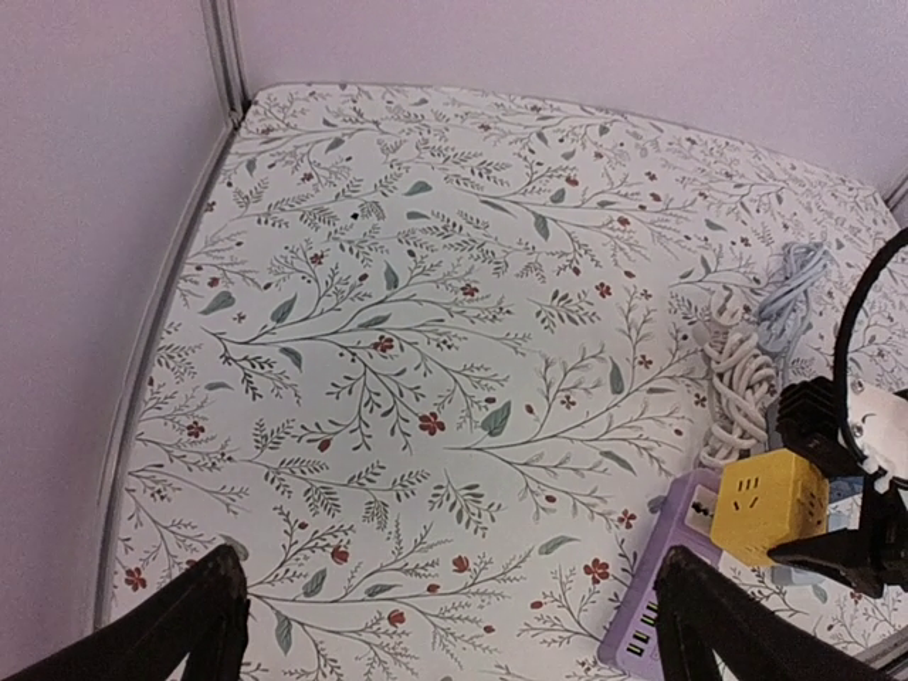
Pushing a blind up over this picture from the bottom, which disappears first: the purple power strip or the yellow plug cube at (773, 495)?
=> The purple power strip
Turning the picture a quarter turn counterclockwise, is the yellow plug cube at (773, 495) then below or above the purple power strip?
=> Above
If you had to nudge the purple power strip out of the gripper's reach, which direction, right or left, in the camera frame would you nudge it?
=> Right
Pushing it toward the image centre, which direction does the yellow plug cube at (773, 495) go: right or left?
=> Left
